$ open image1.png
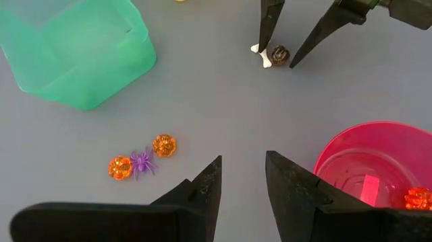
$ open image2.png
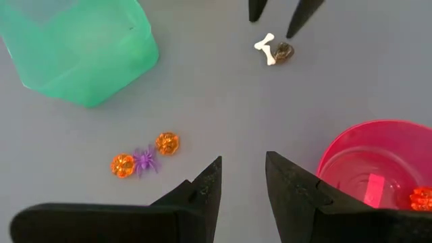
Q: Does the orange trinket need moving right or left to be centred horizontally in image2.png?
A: Right.
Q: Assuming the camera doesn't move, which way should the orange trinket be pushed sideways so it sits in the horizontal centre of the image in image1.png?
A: Right.
